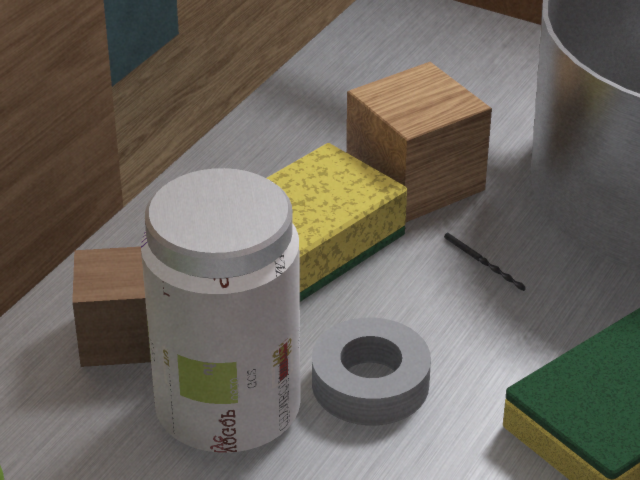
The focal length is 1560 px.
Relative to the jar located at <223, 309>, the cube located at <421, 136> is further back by 17.8 centimetres.
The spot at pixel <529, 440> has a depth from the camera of 77.5 centimetres.
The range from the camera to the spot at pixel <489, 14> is 111.3 centimetres.
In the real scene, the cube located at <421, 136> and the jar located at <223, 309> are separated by 22.4 centimetres, point to point.
